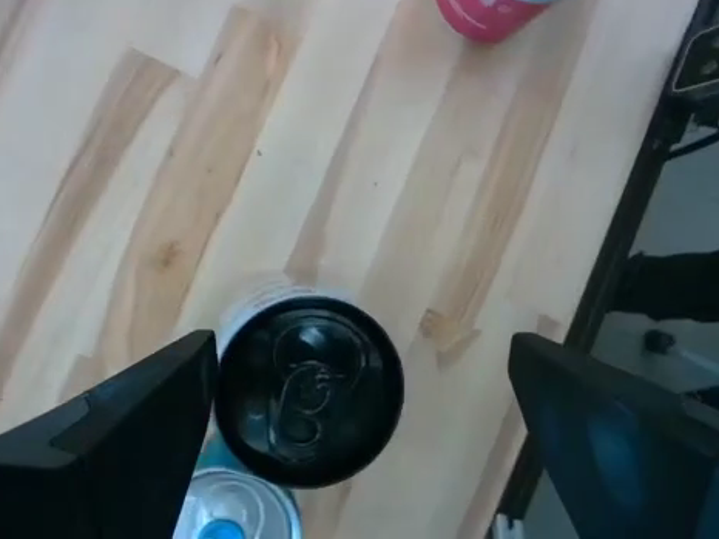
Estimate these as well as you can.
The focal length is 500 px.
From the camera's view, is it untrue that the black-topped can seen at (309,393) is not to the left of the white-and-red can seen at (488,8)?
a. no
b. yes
b.
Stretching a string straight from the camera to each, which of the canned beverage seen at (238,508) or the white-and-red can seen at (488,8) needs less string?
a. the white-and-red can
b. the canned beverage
b.
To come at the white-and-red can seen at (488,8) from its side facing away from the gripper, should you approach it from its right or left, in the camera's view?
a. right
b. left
a.
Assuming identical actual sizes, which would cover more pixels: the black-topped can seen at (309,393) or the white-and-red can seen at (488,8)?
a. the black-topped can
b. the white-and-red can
a.
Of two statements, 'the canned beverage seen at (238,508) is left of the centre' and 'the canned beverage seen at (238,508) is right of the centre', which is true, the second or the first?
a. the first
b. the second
a.
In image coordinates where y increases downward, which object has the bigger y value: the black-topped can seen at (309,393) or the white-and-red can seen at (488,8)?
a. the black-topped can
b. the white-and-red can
a.
